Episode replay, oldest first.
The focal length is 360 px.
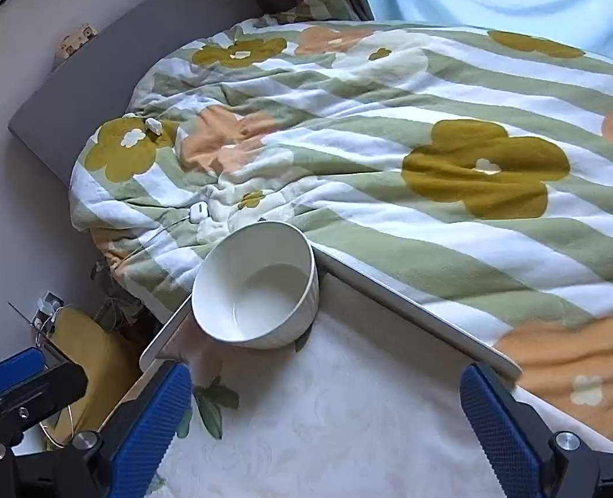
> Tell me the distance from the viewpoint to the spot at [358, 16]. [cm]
approximately 118cm
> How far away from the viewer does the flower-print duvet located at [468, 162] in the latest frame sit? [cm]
approximately 53cm
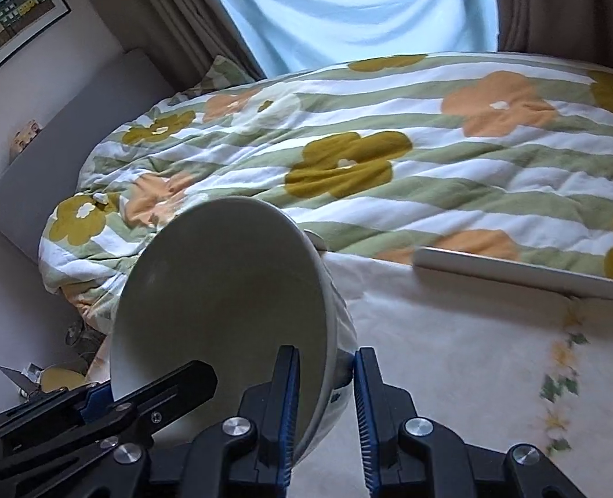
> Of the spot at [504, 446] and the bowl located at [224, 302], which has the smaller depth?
the bowl located at [224, 302]
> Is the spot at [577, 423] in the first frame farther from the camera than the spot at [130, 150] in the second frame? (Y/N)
N
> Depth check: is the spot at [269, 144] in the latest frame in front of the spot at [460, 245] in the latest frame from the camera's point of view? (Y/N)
N
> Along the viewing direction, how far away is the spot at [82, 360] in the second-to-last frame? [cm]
approximately 84cm
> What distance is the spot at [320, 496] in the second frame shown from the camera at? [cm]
approximately 24cm
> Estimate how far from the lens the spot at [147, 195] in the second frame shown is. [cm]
approximately 100cm
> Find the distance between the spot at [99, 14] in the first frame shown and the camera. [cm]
approximately 86cm
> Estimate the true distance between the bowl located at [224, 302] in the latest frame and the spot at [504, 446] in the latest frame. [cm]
approximately 23cm
